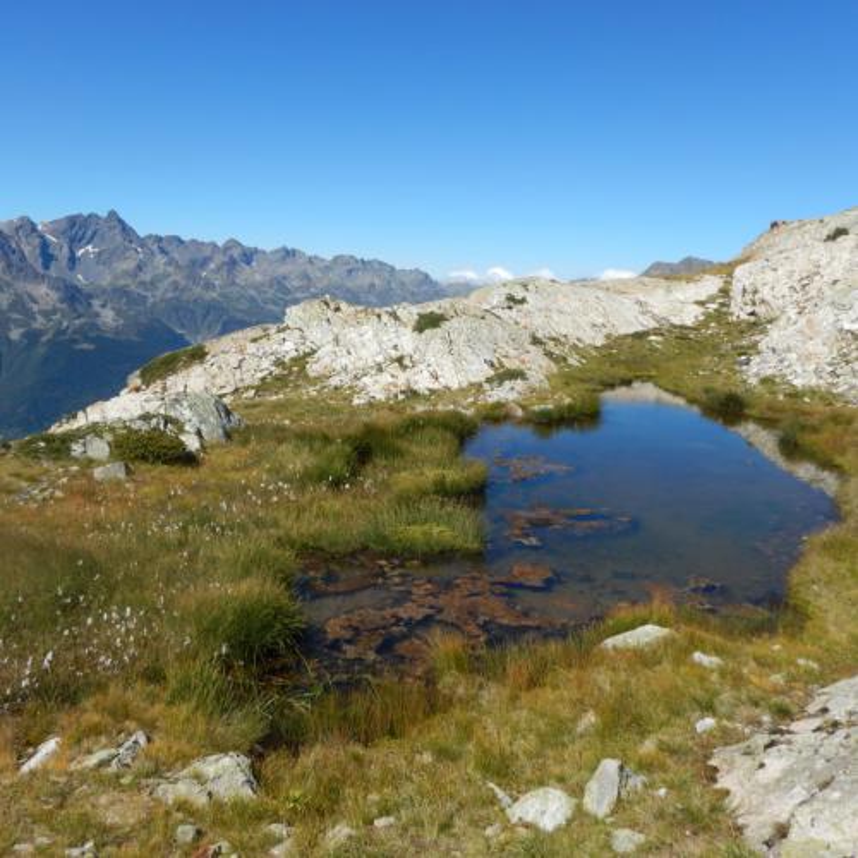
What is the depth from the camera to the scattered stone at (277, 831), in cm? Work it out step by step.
Edges: (267, 831), (291, 831)
Real size across the line of sight ≈ 29.6 cm
Size in the image = 291 - 267 = 24 px
Focal length ≈ 610 px
Depth = focal length * real size / size in the image = 610 * 29.6 / 24 = 752.3 cm
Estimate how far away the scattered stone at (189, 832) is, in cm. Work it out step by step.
Edges: (174, 834), (201, 834)
Real size across the line of sight ≈ 31.4 cm
Size in the image = 201 - 174 = 27 px
Depth = focal length * real size / size in the image = 610 * 31.4 / 27 = 709.4 cm
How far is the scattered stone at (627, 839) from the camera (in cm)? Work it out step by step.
Edges: (610, 840), (645, 840)
Real size across the line of sight ≈ 38.0 cm
Size in the image = 645 - 610 = 35 px
Depth = focal length * real size / size in the image = 610 * 38.0 / 35 = 662.3 cm
